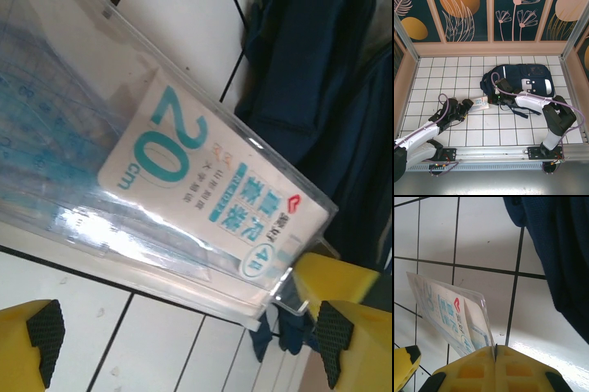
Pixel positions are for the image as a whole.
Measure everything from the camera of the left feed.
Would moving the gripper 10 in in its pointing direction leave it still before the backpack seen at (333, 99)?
no
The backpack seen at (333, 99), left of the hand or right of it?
right
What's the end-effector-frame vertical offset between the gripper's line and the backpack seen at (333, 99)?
up by 1.4 in
